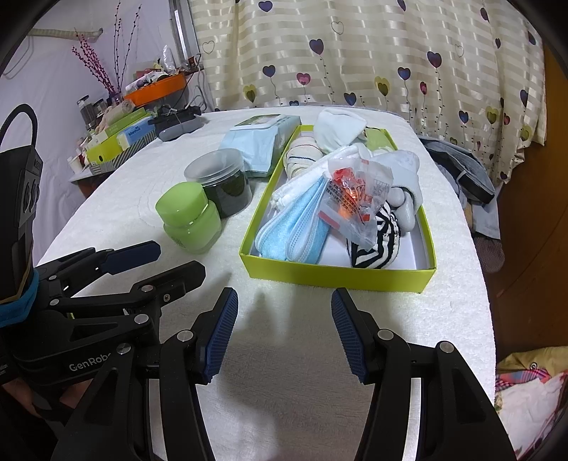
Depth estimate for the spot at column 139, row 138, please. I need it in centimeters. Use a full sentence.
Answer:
The range from the camera to the spot at column 139, row 138 is 56.8 cm.
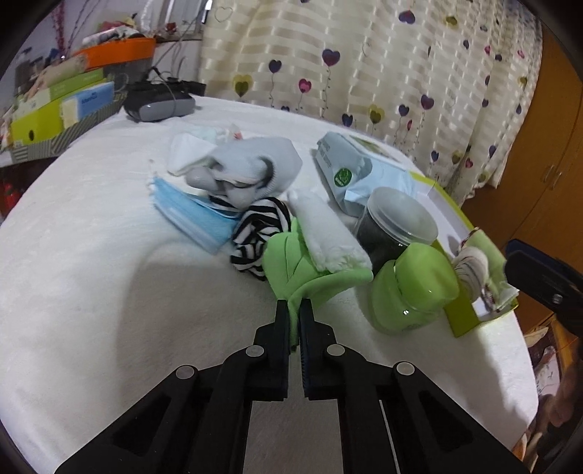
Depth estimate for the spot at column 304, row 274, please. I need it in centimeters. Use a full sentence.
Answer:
The range from the camera to the spot at column 304, row 274 is 12.8 cm.
